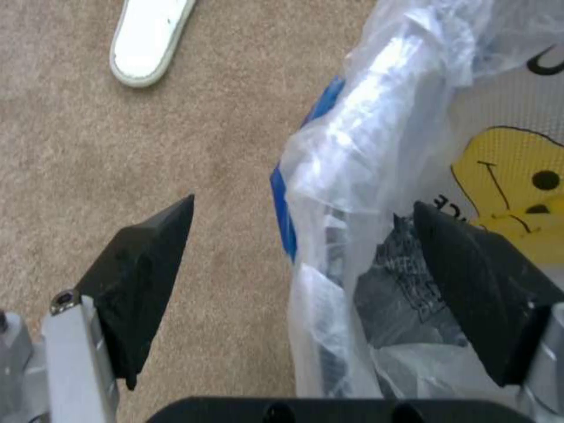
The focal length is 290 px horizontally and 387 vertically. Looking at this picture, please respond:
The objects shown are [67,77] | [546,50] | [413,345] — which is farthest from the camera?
[67,77]

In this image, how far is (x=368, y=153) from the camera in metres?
0.096

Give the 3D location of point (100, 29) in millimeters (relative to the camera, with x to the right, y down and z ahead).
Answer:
(-258, -198, 403)

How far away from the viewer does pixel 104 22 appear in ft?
1.328

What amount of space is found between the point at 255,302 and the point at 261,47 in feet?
0.866

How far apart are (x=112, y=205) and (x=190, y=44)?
19.6 cm

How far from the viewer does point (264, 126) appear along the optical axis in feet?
1.260

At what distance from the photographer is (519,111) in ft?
0.572

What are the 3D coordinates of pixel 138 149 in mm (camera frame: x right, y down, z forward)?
(-188, -63, 375)

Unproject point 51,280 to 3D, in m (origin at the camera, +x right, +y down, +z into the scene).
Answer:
(-0.278, 0.061, 0.342)

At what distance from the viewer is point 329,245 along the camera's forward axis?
0.298 ft

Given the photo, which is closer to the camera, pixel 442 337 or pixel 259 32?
pixel 442 337

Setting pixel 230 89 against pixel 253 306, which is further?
pixel 230 89

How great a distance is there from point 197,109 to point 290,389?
291 mm

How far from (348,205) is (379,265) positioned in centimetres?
28.4

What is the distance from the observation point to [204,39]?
0.405 metres

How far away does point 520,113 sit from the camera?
175 mm

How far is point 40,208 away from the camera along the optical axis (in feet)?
1.172

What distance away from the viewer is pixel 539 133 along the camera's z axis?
0.178m

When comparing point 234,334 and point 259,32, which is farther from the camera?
point 259,32

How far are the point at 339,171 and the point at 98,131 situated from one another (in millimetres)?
394

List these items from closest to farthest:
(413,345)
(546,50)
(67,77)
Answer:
(546,50), (413,345), (67,77)

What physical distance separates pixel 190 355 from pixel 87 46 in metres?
0.350
